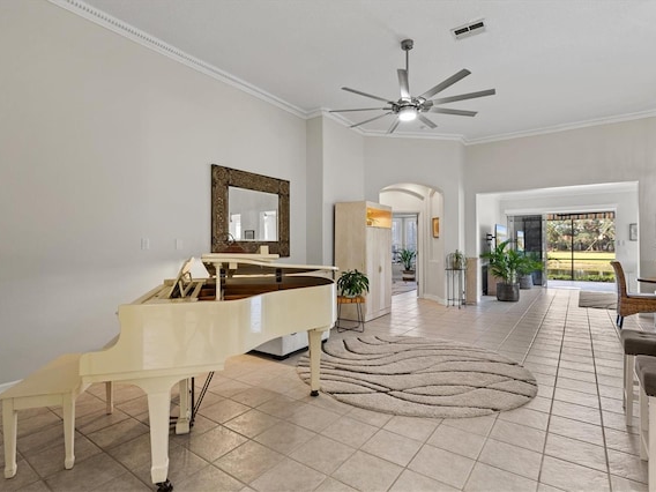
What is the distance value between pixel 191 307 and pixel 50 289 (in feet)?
7.83

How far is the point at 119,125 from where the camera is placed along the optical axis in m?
3.79

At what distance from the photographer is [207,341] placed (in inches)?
74.0

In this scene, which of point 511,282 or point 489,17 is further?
point 511,282

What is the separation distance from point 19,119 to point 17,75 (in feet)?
1.30

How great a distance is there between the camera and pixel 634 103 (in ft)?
19.6

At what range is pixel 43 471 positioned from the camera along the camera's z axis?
2.05 meters

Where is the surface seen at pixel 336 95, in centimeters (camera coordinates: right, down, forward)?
(14, -244, 565)

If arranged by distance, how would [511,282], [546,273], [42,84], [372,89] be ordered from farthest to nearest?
1. [546,273]
2. [511,282]
3. [372,89]
4. [42,84]

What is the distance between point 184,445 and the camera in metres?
2.35

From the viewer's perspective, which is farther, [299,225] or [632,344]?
[299,225]

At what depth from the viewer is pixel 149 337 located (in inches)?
70.4

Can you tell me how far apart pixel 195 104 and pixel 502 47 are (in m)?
3.94

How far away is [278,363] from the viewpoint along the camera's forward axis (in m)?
4.05

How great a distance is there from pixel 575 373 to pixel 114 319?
4.87 meters

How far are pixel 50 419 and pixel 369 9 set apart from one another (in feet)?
15.3

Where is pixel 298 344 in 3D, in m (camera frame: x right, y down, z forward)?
(-0.38, 1.25, 4.43)

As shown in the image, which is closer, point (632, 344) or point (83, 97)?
point (632, 344)

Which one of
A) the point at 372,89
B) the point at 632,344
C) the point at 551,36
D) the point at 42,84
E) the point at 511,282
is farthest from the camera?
the point at 511,282

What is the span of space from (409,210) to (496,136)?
8.92ft

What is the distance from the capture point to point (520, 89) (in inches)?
215

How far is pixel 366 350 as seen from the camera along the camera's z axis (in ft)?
14.3

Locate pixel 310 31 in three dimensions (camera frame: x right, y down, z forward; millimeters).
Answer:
(-206, -2443, 3977)
